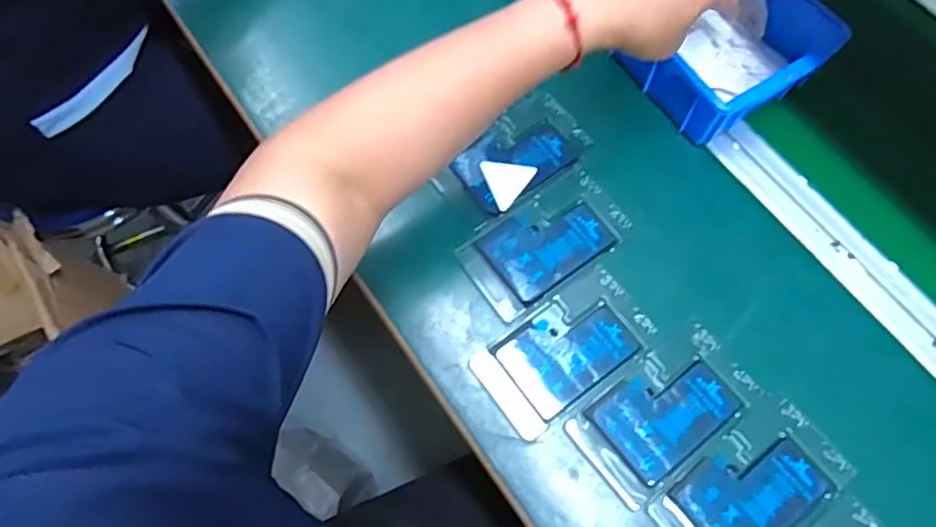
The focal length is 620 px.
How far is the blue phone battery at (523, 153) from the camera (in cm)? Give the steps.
Endpoints: (470, 194), (560, 131)
Actual size ~ 9.1 cm
Size in the image = sqrt((560 - 470)**2 + (194 - 131)**2) = 110 px
Depth = focal length * actual size / size in the image = 620 * 9.1 / 110 = 51.3 cm
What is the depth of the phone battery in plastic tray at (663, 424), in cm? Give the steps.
Endpoints: (596, 470), (710, 368)
Actual size ~ 10.9 cm
Size in the image = sqrt((710 - 596)**2 + (470 - 368)**2) = 153 px
Depth = focal length * actual size / size in the image = 620 * 10.9 / 153 = 44.2 cm
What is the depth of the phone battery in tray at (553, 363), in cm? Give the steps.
Endpoints: (497, 406), (612, 311)
Actual size ~ 11.0 cm
Size in the image = sqrt((612 - 497)**2 + (406 - 311)**2) = 149 px
Depth = focal length * actual size / size in the image = 620 * 11.0 / 149 = 45.8 cm
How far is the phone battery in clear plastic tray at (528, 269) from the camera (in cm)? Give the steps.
Endpoints: (479, 290), (591, 208)
Actual size ~ 10.9 cm
Size in the image = sqrt((591 - 479)**2 + (290 - 208)**2) = 139 px
Depth = focal length * actual size / size in the image = 620 * 10.9 / 139 = 48.6 cm
